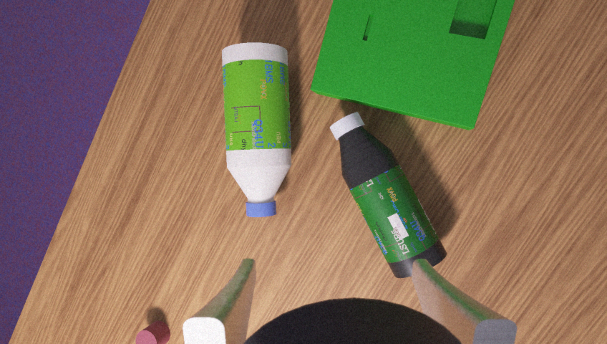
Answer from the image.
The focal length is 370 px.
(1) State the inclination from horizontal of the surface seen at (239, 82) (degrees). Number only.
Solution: 5
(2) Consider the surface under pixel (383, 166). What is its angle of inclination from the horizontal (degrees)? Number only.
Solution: 33
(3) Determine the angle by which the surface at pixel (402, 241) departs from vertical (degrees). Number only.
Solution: 87
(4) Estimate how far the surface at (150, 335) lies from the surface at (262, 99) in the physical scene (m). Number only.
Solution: 0.302
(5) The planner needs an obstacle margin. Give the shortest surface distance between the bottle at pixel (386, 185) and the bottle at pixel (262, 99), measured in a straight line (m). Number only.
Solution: 0.040
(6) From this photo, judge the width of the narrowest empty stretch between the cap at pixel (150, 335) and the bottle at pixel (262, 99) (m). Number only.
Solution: 0.191
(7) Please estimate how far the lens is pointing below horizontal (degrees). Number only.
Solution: 74
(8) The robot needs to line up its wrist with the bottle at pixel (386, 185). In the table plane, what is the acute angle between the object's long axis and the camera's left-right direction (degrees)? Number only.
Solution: 62
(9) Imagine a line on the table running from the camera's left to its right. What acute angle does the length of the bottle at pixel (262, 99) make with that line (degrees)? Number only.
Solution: 88
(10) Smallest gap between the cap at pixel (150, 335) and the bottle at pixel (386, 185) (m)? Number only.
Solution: 0.280
